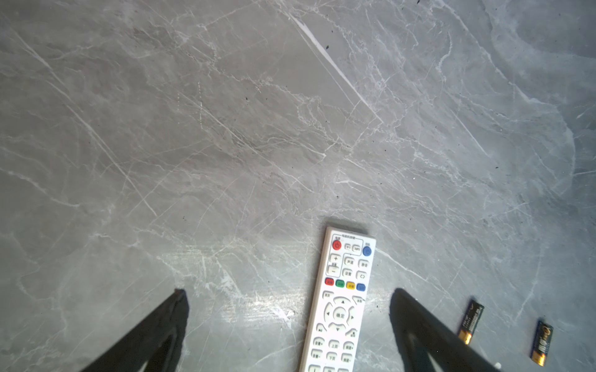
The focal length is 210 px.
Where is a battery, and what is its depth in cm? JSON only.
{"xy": [475, 309], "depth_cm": 22.7}
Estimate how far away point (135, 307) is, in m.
0.195
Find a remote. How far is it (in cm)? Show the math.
Location: (348, 248)
Opposite edges: (313, 299), (363, 308)
Apparent size = √((363 - 313)² + (308 - 299)²) = 51 px
Physical size ≈ 5.0 cm
Depth = focal length × physical size / apparent size = 210 × 5.0 / 51 = 20.6 cm
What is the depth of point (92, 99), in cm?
18.8
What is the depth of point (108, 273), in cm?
19.2
